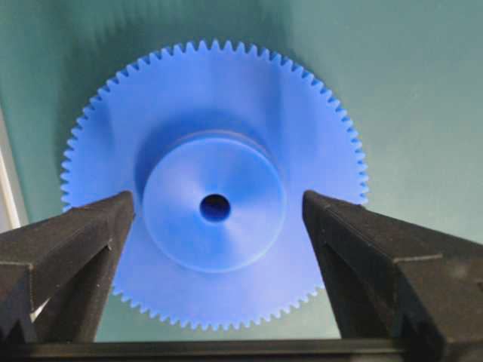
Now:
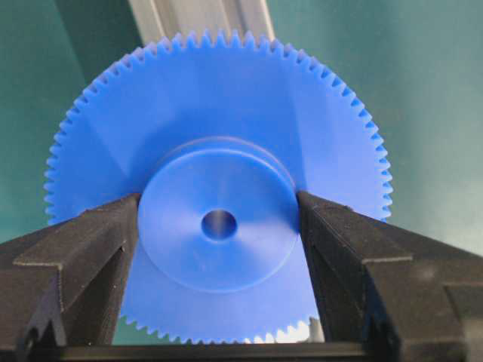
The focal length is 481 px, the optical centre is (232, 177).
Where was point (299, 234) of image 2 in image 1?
moved
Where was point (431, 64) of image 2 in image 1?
out of view
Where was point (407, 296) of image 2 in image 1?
on the gripper
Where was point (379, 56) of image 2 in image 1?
out of view
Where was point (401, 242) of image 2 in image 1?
on the gripper
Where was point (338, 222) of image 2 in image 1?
on the gripper
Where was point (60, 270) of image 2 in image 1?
on the gripper
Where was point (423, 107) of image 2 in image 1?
out of view
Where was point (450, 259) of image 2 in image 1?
on the gripper
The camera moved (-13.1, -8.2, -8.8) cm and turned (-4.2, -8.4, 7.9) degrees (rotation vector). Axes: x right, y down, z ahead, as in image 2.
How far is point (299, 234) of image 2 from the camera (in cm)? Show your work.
In image 1: it moved, so can't triangulate
Estimated depth: about 15.5 cm
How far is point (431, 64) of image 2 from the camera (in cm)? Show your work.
In image 1: out of view, so can't triangulate
Estimated depth: about 23.1 cm
